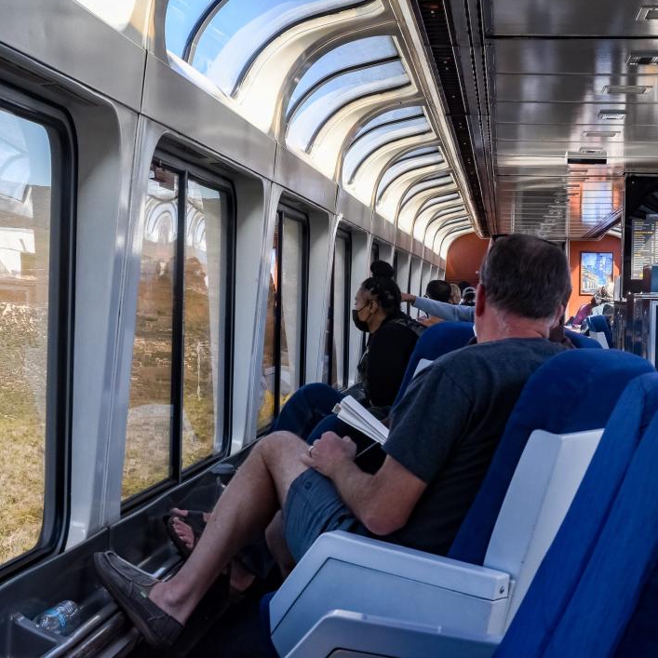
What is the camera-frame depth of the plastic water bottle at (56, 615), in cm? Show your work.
Opposite edges: (71, 600), (50, 632)
Actual size across the view ≈ 14.0 cm
Size in the image = √((71 − 50)² + (632 − 600)²) = 38 px
Focal length ≈ 930 px
Depth = focal length × actual size / size in the image = 930 × 14.0 / 38 = 342.6 cm
